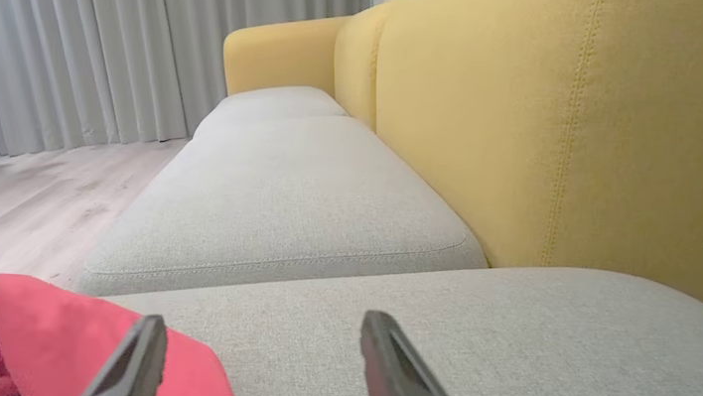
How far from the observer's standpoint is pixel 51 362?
0.199m

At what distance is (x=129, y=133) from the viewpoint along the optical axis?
12.333ft

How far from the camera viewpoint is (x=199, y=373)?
0.246 meters

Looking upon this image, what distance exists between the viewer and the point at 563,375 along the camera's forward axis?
32.0 centimetres

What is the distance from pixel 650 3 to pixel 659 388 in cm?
39.4

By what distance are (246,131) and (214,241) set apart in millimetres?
778

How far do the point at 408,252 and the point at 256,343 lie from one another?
13.01 inches

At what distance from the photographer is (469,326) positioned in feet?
1.234

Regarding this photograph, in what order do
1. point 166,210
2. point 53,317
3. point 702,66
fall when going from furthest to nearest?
point 166,210 → point 702,66 → point 53,317

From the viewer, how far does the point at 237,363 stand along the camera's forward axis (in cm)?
31.6

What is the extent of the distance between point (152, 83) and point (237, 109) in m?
2.018

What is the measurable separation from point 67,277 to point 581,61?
54.92 inches

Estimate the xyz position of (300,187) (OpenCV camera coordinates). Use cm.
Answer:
(-8.2, -1.7, 79.9)

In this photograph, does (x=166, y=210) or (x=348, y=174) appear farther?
(x=348, y=174)

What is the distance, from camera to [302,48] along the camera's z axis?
2861 millimetres

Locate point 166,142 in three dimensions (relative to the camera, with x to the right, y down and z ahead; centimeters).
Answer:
(-140.6, -43.9, 369.5)

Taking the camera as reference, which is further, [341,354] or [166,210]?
[166,210]

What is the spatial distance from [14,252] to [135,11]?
249.4 centimetres

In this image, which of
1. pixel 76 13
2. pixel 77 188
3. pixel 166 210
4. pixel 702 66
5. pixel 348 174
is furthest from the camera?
pixel 76 13

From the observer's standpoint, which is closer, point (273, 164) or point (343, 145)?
point (273, 164)

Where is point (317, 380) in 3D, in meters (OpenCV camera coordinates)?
(-0.020, 0.116, 0.302)

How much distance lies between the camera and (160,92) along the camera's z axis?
3.709 m

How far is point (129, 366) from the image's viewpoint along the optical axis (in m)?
0.084
